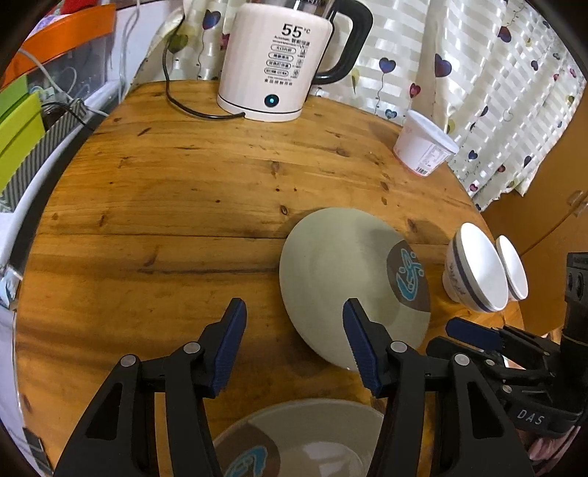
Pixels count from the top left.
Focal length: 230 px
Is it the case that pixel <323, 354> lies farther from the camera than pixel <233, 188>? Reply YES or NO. NO
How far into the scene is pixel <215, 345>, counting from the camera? Close to 8.0 centimeters.
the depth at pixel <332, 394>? It's roughly 13.8 centimeters from the lens.
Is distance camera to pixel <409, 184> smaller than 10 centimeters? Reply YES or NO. NO
